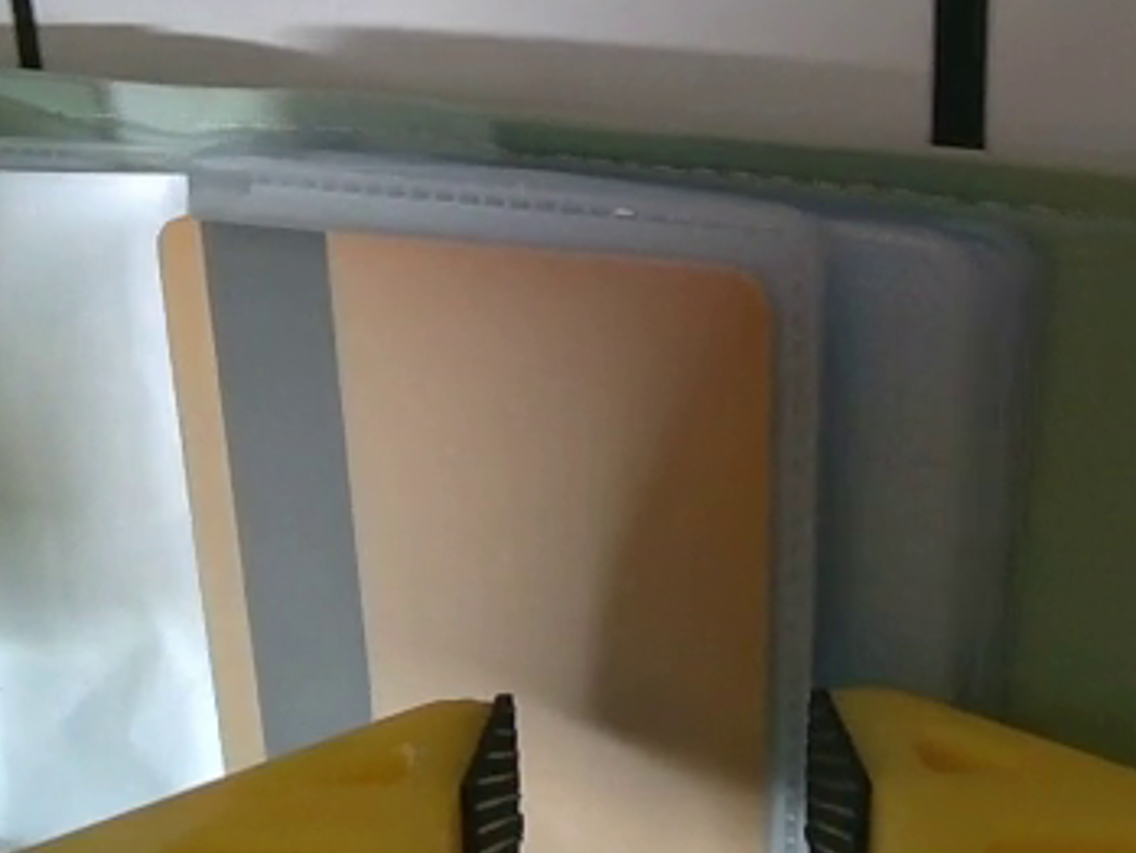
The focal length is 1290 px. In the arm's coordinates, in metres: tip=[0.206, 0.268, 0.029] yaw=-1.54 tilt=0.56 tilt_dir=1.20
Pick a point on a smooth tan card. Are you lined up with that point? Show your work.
Smooth tan card: at (558, 411)
Going straight down, the gripper lands at: (680, 742)
Error right in the picture: about -0.008 m
Error up in the picture: about 0.025 m
Picture right, in the arm's axes = (cos(yaw), sin(yaw)) = (cos(-1.54), sin(-1.54)) = (0.031, -1.000)
Picture up, in the arm's axes = (-sin(yaw), cos(yaw)) = (1.000, 0.031)
Move = error right * picture right + error up * picture up = -0.008 * (0.031, -1.000) + 0.025 * (1.000, 0.031) = (0.025, 0.009) m
Target = tip + move = (0.206, 0.268) + (0.025, 0.009) = (0.231, 0.277) m
Length of the move = sqrt(0.025^2 + 0.009^2) = 0.027 m
Lined up (within 0.02 m)? 0.027 >= 0.02, so no
